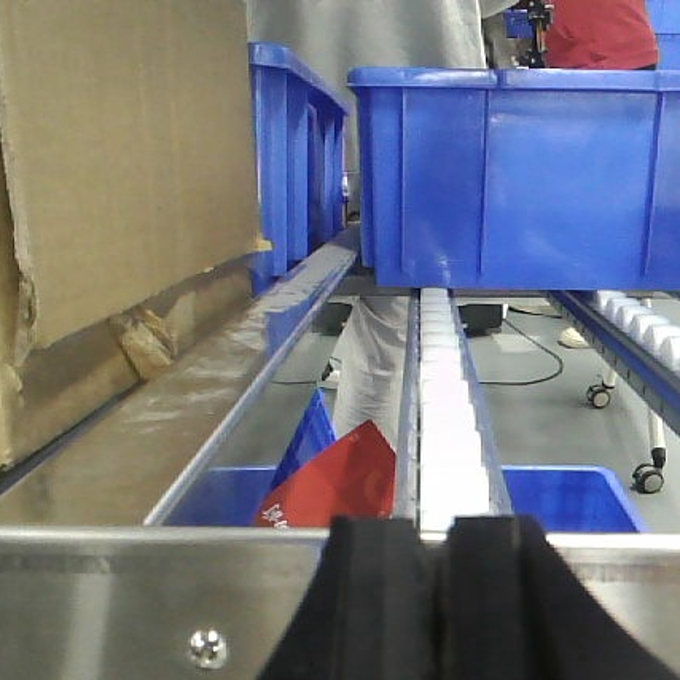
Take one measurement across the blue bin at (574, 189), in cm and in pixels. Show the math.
Real size ≈ 17.3 cm
Edge pixels: (574, 70), (574, 290)
Apparent size = 290 − 70 = 220 px
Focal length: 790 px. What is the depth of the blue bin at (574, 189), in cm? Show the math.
Depth = focal length × real size ÷ apparent size = 790 × 17.3 ÷ 220 = 62.1 cm
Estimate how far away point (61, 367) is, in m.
0.275
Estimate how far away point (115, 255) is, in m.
0.299
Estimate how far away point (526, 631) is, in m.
0.091
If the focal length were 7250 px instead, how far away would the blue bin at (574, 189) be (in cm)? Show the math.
Depth = focal length × real size ÷ apparent size = 7250 × 17.3 ÷ 220 = 570.1 cm
